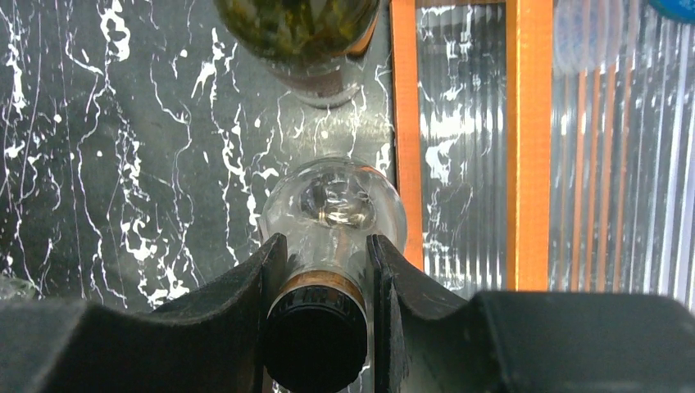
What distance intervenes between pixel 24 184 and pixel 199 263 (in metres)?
0.184

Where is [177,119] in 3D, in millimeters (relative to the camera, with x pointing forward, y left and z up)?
(332, 160, 75)

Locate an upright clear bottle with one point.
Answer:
(332, 205)

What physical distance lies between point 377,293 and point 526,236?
0.117m

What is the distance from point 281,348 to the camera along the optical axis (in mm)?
103

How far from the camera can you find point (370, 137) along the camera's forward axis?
33.4 centimetres

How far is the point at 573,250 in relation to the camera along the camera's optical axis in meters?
0.345

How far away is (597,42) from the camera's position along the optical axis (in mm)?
253

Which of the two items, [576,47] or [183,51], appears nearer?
[576,47]

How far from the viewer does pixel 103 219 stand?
34.7 centimetres

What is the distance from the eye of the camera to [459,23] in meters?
0.317

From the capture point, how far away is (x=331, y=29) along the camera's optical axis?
0.138m

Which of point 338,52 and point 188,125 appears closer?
point 338,52

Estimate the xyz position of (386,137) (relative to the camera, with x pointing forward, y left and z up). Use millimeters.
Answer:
(334, -36, 59)

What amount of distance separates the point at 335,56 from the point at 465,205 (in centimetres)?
23.3

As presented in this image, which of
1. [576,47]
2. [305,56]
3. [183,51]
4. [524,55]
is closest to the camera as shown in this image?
[305,56]

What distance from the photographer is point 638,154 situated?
0.329 metres

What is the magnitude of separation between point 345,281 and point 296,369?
0.104 feet
